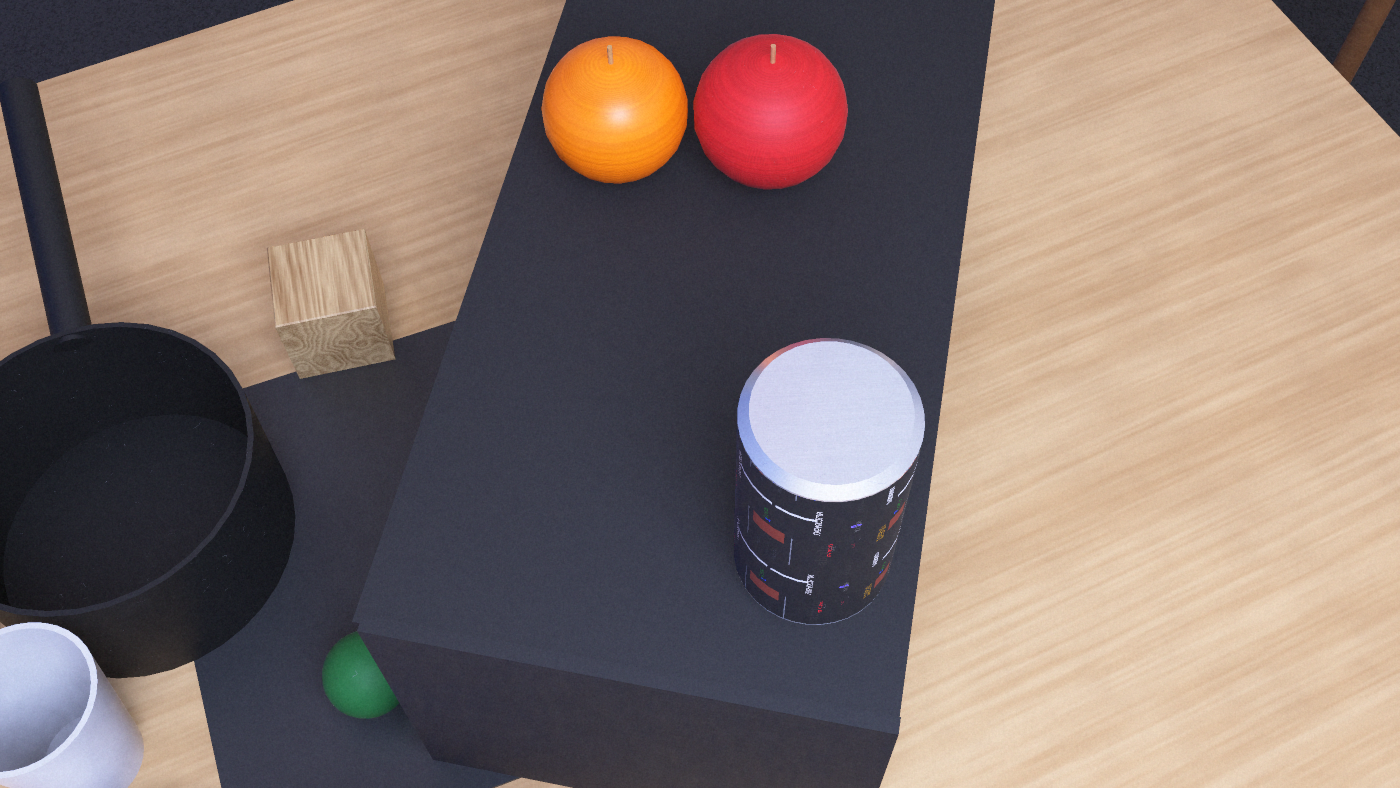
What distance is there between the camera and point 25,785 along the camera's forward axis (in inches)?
26.31

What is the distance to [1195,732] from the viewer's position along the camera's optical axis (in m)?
0.752

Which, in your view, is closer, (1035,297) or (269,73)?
(1035,297)

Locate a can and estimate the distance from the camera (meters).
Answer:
(823, 477), 0.486 meters

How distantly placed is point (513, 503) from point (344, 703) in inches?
7.30

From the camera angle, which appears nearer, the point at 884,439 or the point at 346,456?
the point at 884,439

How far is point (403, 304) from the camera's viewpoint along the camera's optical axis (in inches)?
35.26

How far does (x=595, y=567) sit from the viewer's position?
60.2 centimetres

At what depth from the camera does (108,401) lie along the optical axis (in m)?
0.827

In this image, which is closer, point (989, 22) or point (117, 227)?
point (989, 22)

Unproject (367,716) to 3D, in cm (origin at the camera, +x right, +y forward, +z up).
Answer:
(-17.1, 73.5, -16.6)

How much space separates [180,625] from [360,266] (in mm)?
229

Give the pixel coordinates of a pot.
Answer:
[125,464]

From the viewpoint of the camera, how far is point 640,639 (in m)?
0.586

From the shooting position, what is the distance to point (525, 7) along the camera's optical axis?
1.026m

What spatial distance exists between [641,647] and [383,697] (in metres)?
0.207

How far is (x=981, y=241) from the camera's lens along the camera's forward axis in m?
0.916

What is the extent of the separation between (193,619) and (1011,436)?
1.534ft

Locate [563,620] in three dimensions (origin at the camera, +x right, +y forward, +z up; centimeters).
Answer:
(-5.6, 59.0, -9.4)
